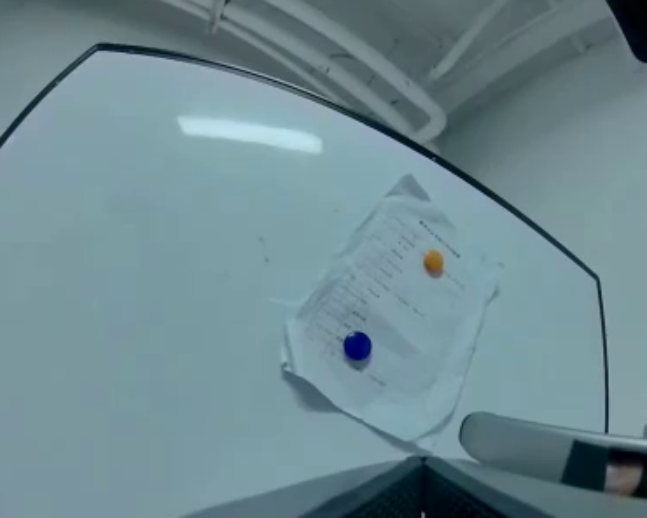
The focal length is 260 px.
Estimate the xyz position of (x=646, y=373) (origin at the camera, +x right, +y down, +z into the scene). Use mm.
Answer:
(850, 263, 313)

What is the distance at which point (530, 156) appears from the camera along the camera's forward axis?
1098mm

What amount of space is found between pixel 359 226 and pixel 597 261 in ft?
3.01

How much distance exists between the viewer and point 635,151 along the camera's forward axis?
0.58 m

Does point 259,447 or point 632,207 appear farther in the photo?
point 632,207

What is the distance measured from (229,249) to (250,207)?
0.174ft

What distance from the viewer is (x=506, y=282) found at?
34.9cm

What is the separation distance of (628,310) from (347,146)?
35.58 inches

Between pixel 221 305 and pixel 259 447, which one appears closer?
pixel 259 447

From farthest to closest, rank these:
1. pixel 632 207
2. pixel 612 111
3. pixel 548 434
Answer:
pixel 612 111
pixel 632 207
pixel 548 434

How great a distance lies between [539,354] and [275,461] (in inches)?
16.16

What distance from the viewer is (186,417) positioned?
0.669ft

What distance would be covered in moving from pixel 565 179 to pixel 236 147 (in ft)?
4.15

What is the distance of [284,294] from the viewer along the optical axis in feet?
0.88

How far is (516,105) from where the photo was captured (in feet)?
4.51

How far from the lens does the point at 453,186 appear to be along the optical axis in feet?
1.32

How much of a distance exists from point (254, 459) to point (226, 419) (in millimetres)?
43

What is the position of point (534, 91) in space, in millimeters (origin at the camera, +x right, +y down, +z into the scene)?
(1210, -1189, 1283)

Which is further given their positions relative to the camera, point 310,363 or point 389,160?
point 389,160

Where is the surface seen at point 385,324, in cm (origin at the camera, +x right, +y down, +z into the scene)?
(6.5, 7.0, 27.4)

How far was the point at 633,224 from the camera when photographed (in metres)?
0.52

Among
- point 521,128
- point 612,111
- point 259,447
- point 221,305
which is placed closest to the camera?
point 259,447

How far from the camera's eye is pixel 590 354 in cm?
33.8
